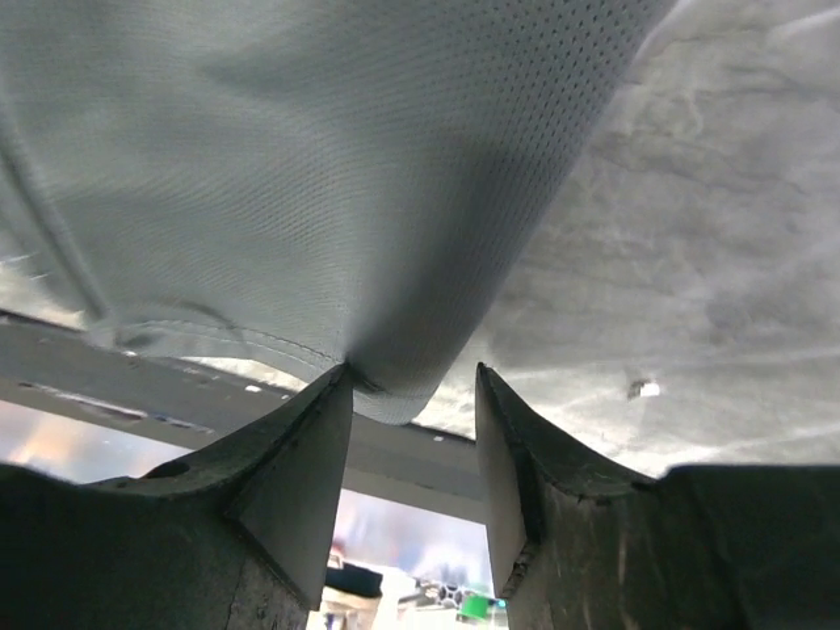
The gripper's remaining advance to be level with the grey cloth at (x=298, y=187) is 0.5 centimeters.
Compared with the jaws, the grey cloth is off to the left.
